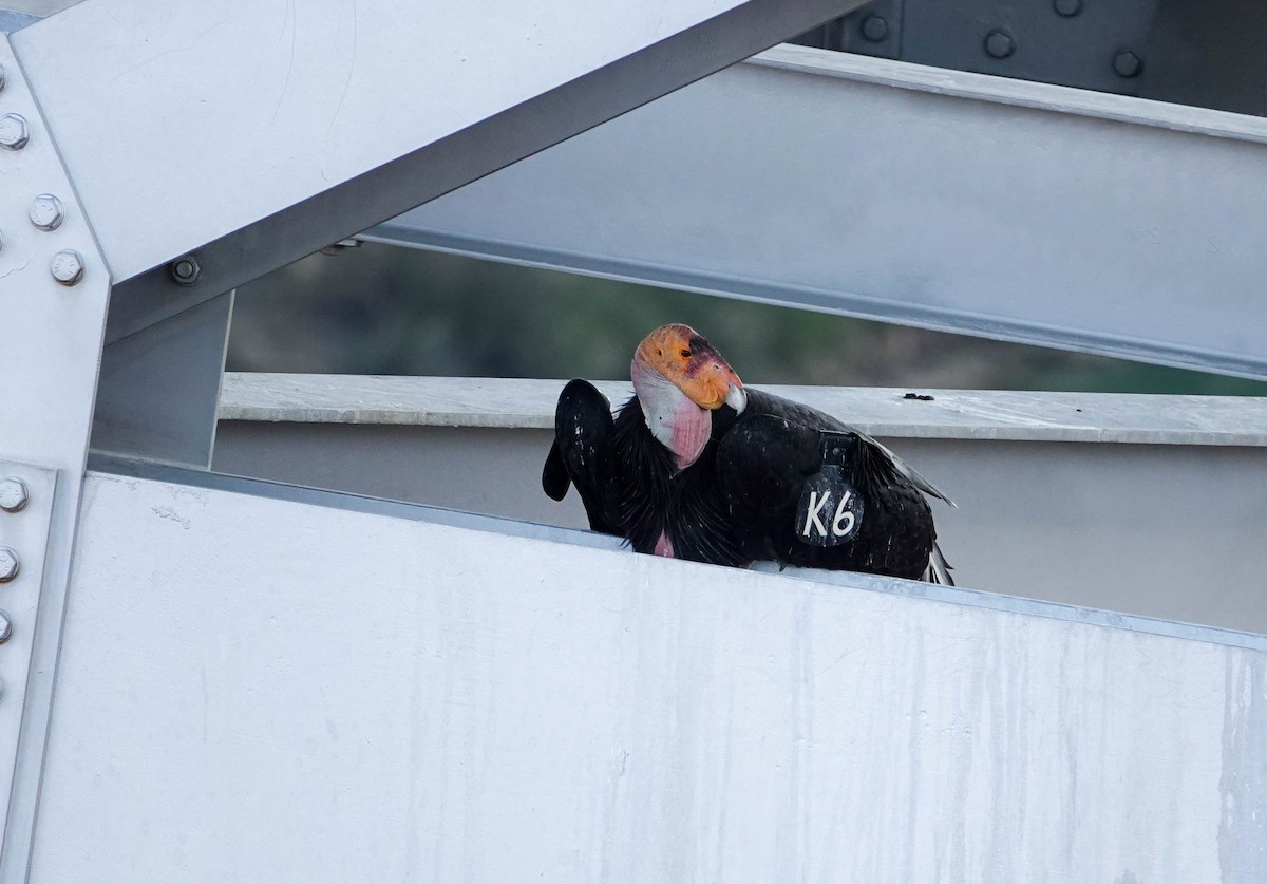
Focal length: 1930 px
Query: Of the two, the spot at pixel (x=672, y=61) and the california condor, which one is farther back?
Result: The california condor is farther.
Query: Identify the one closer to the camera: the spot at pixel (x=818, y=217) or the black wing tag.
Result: That would be the black wing tag.
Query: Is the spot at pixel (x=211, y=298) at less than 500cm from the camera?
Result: yes
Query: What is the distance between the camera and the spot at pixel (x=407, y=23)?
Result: 192cm, roughly.
